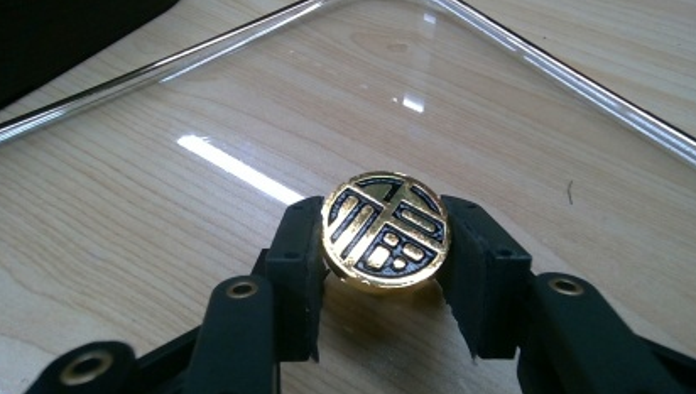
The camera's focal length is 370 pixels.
estimated depth of the spot at (392, 88):
16.1 cm
camera range to the spot at (380, 100):
15.7 cm
3D dist the spot at (147, 322) to the spot at (203, 105):
8.8 cm
lens-to-spot at (277, 122) distance:
14.8 cm
camera range to the spot at (203, 105):
15.2 cm
